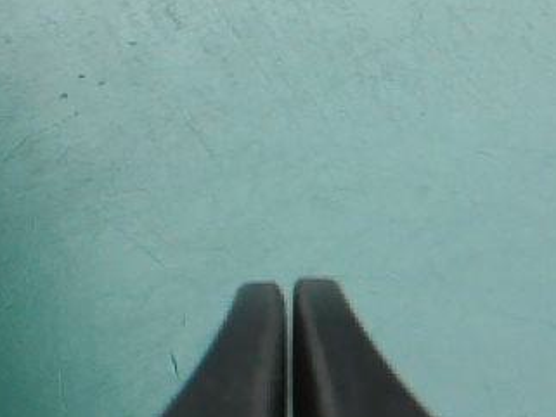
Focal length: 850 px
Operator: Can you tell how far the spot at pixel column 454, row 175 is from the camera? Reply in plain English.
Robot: Somewhere near 34.4 cm.
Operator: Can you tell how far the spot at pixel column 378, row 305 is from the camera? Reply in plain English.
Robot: Somewhere near 31.0 cm.
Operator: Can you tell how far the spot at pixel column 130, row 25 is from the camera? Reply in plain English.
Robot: Somewhere near 40.0 cm.
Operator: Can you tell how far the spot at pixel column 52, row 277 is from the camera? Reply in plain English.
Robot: Somewhere near 32.0 cm.
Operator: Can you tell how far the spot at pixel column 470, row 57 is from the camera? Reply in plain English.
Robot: Somewhere near 38.3 cm.
